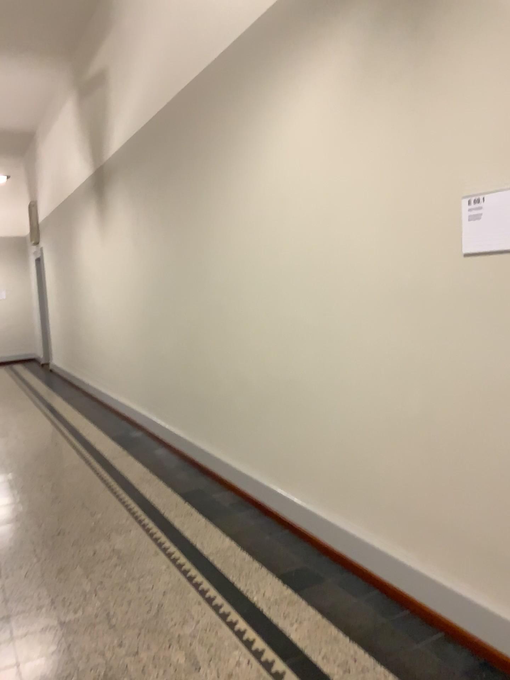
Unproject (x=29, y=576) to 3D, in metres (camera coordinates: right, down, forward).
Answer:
(-1.21, 1.31, 3.03)

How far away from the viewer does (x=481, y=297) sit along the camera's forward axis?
2039mm

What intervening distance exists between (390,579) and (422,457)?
63cm

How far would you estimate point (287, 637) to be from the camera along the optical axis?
236 centimetres

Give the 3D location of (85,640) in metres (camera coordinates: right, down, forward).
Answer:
(-0.73, 1.33, 2.43)

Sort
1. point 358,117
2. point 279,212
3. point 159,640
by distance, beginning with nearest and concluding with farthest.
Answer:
point 159,640 → point 358,117 → point 279,212

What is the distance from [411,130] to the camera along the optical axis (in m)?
2.27

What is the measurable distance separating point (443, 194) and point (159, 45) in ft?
11.4

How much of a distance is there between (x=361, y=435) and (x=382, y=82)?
1.60 meters

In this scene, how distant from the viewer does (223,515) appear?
3.69 metres

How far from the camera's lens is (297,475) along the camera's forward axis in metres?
3.29

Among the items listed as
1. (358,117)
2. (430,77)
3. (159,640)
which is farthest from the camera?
(358,117)

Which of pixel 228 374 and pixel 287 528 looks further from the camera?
pixel 228 374

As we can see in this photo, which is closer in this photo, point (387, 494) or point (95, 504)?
point (387, 494)

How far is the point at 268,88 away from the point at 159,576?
2754mm

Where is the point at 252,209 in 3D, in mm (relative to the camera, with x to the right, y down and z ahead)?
(-9, -761, 3496)

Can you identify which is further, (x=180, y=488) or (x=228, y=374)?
(x=180, y=488)

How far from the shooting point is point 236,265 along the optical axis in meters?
3.73

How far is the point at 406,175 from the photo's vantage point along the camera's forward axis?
2324 millimetres

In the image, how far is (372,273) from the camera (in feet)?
8.43

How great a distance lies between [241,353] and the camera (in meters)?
3.76

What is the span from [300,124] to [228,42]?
3.56 feet

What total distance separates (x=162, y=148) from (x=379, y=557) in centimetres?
373
